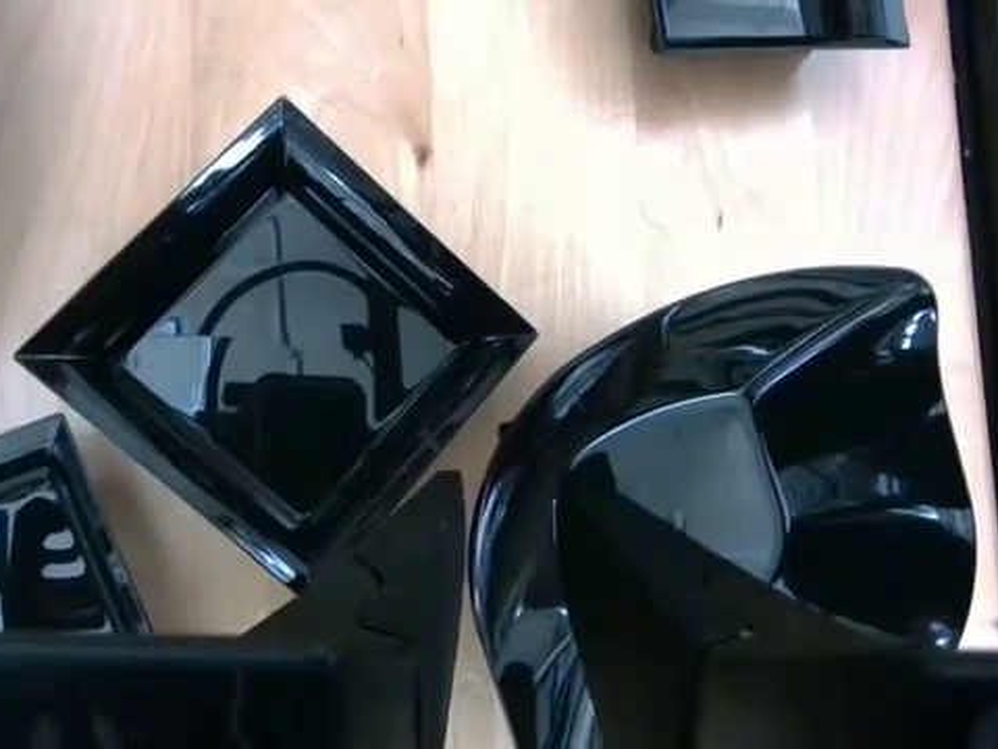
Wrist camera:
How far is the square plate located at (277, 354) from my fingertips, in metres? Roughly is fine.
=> roughly 0.05 m
